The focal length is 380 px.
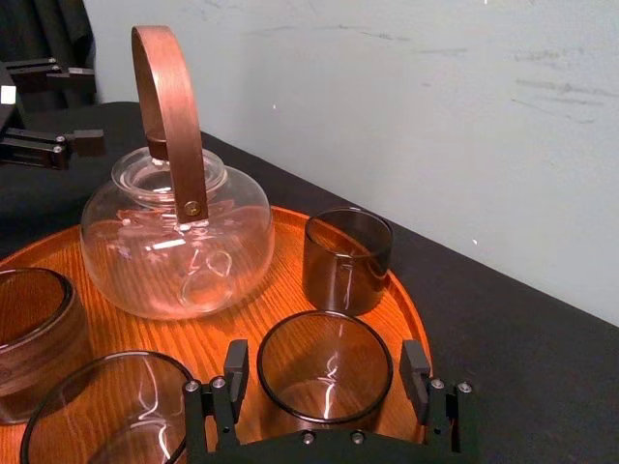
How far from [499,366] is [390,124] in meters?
0.246

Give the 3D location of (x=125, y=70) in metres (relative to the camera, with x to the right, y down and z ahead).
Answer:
(-0.376, -0.339, 0.761)

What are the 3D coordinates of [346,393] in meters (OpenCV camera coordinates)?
(0.020, 0.088, 0.215)

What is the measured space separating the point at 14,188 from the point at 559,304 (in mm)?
576

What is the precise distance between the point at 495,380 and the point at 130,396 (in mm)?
225

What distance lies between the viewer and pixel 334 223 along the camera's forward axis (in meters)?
0.307

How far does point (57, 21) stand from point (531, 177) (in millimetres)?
905

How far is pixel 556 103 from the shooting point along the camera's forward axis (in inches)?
11.07

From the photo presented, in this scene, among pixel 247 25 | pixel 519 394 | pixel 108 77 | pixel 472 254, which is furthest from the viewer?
pixel 108 77

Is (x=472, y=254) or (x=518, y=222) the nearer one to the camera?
(x=518, y=222)

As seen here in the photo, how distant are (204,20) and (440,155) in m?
0.399

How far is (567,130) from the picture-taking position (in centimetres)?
28.3

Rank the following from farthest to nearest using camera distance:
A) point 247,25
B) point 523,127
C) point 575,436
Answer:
point 247,25
point 523,127
point 575,436

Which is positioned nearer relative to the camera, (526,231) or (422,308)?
(422,308)

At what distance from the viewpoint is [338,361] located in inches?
8.52

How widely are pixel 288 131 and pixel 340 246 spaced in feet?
0.778

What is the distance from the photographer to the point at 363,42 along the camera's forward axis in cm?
37.6

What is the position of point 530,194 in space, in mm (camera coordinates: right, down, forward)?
(183, -36, 317)

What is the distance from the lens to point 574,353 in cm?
27.3

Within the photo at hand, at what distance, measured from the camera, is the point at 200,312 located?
26.1 centimetres

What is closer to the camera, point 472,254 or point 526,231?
point 526,231

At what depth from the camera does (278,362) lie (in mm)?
206

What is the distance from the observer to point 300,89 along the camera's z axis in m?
0.457
